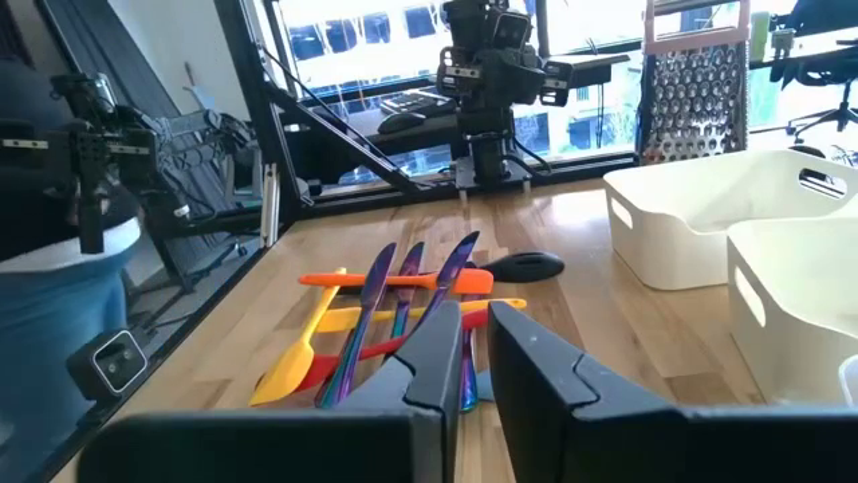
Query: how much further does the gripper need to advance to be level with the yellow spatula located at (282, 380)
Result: 160 millimeters
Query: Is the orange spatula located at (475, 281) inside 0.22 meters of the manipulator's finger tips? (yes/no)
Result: no
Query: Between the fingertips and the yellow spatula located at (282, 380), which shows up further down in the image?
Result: the yellow spatula located at (282, 380)
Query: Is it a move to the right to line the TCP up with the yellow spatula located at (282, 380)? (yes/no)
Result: no
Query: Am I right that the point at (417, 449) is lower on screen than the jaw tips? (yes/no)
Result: yes
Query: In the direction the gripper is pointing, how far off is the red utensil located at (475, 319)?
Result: 213 millimeters
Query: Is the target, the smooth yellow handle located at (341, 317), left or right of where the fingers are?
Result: left
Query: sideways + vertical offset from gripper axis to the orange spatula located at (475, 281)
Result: 24 millimeters right, 120 millimeters down
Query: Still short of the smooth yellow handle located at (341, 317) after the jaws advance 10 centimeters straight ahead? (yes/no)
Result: yes
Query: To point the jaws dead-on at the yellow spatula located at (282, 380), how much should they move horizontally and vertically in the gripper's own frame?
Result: 122 millimeters left, 148 millimeters down
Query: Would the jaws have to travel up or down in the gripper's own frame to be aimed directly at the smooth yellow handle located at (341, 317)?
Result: down
